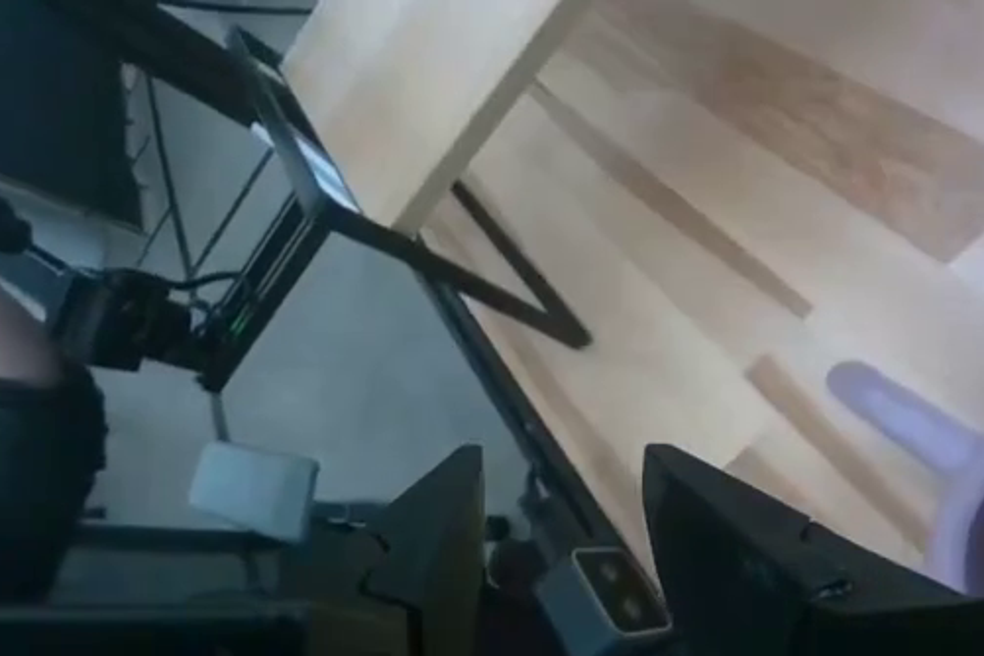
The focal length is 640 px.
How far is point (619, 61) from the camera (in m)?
0.403
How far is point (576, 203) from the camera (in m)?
0.395
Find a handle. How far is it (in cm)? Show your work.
Pixel: (900, 413)
Edges: (830, 371), (969, 460)
Span in the image = sqrt((969 - 830)**2 + (460 - 371)**2) = 165 px
Actual span ~ 4.6 cm
Distance = focal length * actual span / span in the image = 640 * 4.6 / 165 = 17.8 cm
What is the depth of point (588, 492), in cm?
33.6
